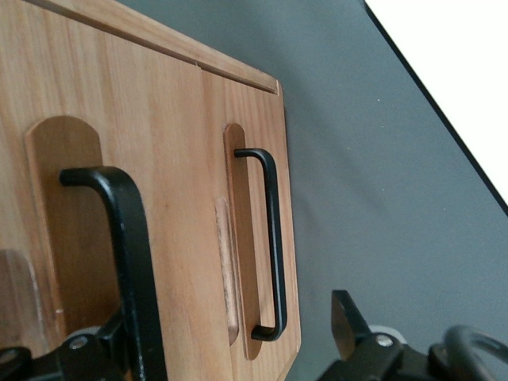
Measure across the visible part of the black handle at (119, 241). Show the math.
Real size ~ 8.4 cm
Opposite edges: (92, 167), (164, 362)
Apparent size = sqrt((164 - 92)**2 + (362 - 167)**2) = 208 px
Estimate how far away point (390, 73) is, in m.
0.313
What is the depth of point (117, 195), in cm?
11.1
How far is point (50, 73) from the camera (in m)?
0.121
